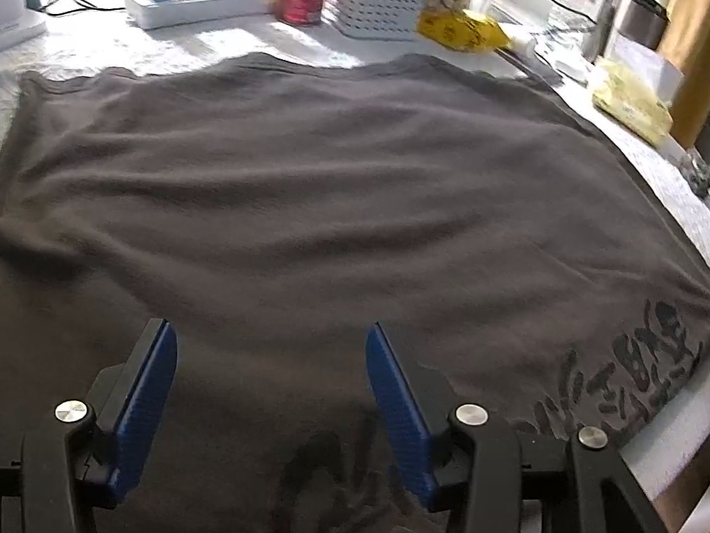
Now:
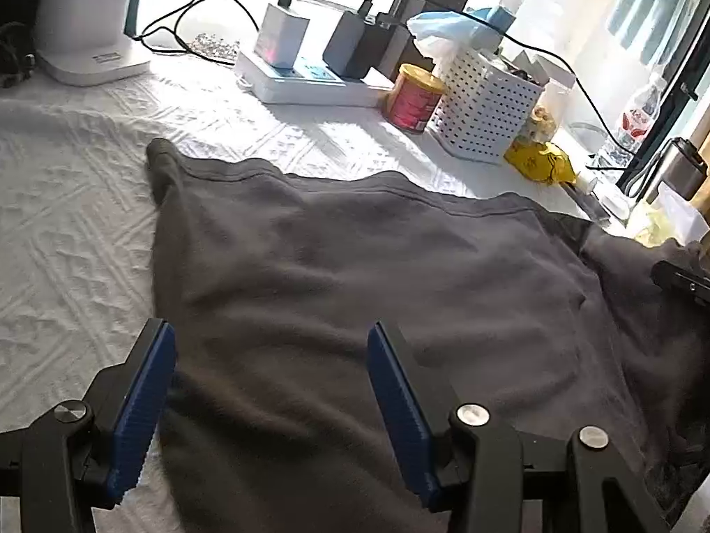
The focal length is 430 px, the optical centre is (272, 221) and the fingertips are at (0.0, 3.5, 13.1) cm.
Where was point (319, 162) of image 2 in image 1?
[182, 62]
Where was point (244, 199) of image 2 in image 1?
[91, 98]
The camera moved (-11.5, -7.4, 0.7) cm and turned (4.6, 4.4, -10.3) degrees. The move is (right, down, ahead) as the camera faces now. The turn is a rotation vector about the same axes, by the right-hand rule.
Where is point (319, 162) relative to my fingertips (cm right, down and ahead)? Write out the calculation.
Same point in image 1: (182, 62)
Lens distortion: small
Corrected for the turn = (182, 62) rotated by (-4.6, -4.4, 10.3) degrees = (177, 82)
Shift in x = 177 - 319 = -142 px
Pixels from centre = 177 - 272 = -95 px
Depth = (focal length × move right - pixels from centre × move ahead) / shift = (430 × (-11.5) - (-95) × 0.7) / (-142) = (-4945 - (-66.5)) / (-142) = -4878.5 / (-142) = 34.4 cm
Right of the camera = (x - centre x) × depth / focal length = (319 - 272) × 34.4 / 430 = 3.8 cm
Down from the camera = (y - centre y) × depth / focal length = (162 - 221) × 34.4 / 430 = -4.7 cm
From the fingertips = (right, down, depth) - fingertips = (3.8, -4.7, 34.4) - (0.0, 3.5, 13.1) = (3.8, -8.2, 21.3) cm
Between the fingers? no
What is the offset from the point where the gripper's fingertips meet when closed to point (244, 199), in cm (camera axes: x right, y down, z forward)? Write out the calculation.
Same point in image 1: (91, 98)
Lens distortion: too large to triangulate
Estimated depth ≈ 26.1 cm
Right of the camera = (x - centre x) × depth / focal length = (244 - 272) × 26.1 / 430 = -1.7 cm
Down from the camera = (y - centre y) × depth / focal length = (199 - 221) × 26.1 / 430 = -1.3 cm
From the fingertips = (right, down, depth) - fingertips = (-1.7, -1.3, 26.1) - (0.0, 3.5, 13.1) = (-1.7, -4.8, 13.0) cm
Between the fingers? no
